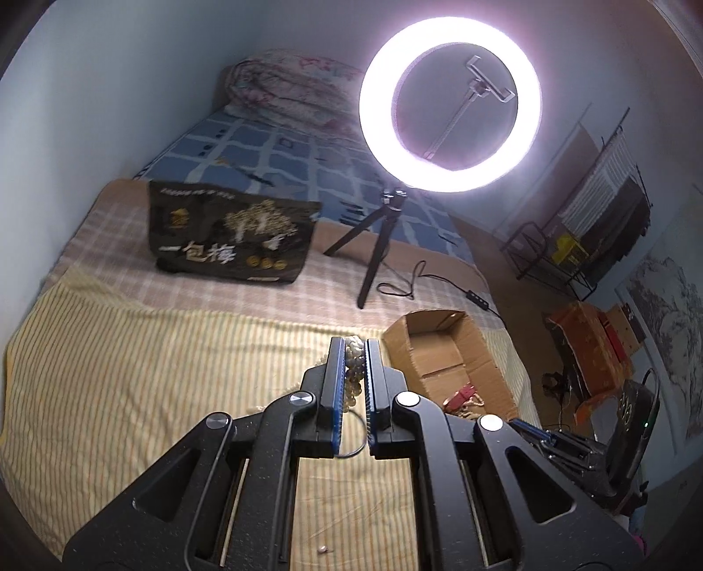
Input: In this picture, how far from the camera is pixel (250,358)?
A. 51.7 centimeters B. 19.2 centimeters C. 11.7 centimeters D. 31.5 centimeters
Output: D
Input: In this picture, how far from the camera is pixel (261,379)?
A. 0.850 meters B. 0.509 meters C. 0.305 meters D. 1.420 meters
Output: C
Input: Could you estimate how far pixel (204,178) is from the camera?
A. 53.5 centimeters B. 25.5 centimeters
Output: A
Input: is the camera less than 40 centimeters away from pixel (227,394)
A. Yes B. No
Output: A
